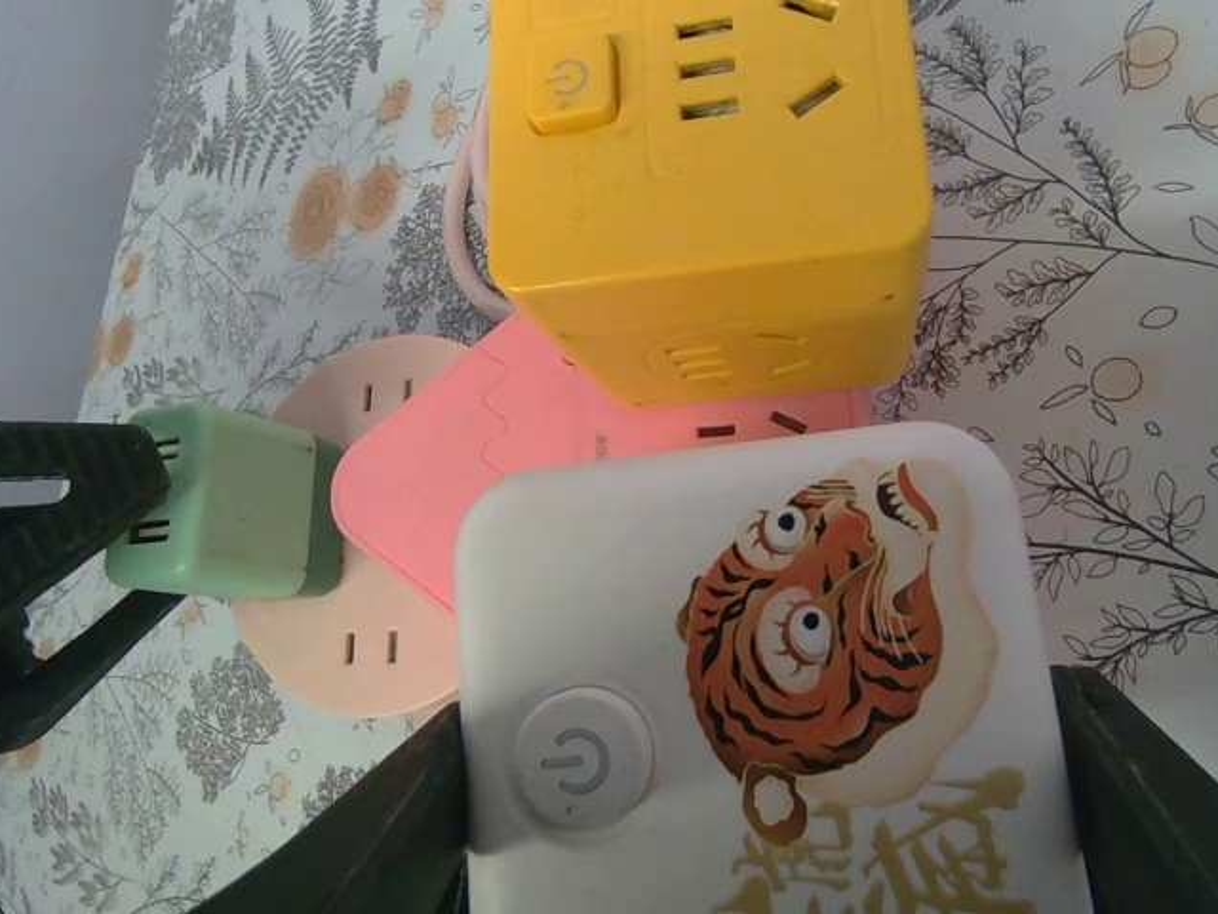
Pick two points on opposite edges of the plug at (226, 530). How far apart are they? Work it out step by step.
Real span ~ 4.2 cm
Edges: (219, 599), (239, 413)
Apparent span = sqrt((239 - 219)**2 + (599 - 413)**2) = 187 px
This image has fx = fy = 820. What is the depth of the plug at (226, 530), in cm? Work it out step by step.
Distance from the camera = focal length * real span / apparent span = 820 * 4.2 / 187 = 18.4 cm
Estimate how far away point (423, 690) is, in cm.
19.8
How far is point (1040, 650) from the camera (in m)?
0.077
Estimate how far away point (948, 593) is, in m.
0.077
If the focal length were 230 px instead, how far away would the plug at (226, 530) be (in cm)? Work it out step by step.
Distance from the camera = focal length * real span / apparent span = 230 * 4.2 / 187 = 5.2 cm
